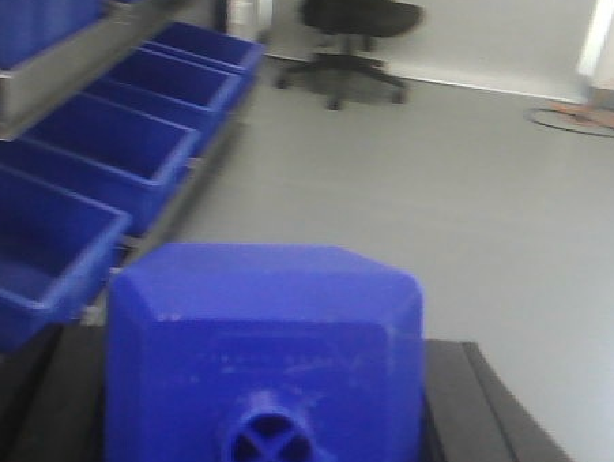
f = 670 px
Compared with point (546, 250), is the round crossed boss farther from the camera? (Y/N) Answer: N
